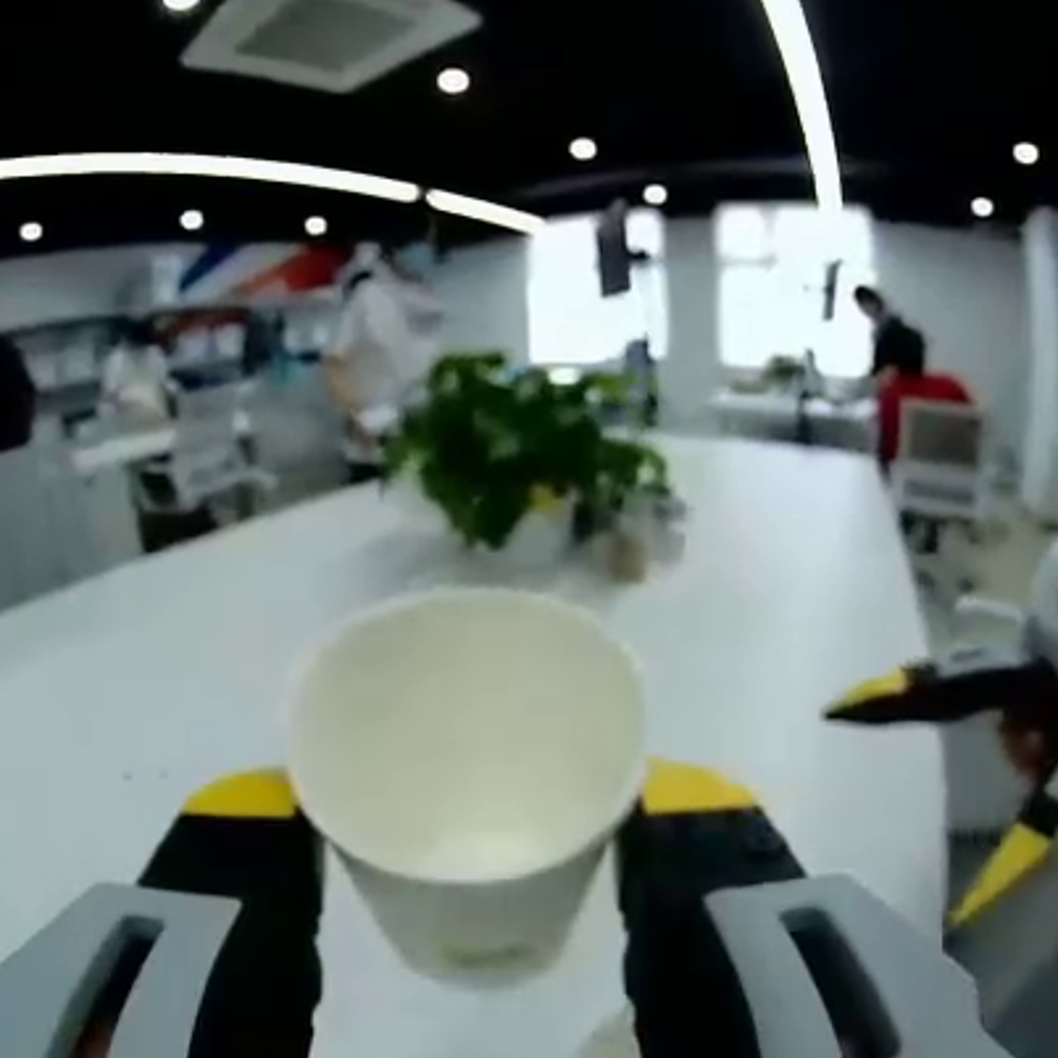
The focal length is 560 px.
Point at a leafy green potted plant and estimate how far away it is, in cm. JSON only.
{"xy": [522, 451], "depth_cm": 67.5}
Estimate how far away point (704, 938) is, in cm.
4.7
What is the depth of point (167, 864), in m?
0.069
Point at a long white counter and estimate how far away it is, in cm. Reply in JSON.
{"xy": [80, 722], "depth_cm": 47.0}
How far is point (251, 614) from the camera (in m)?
0.719
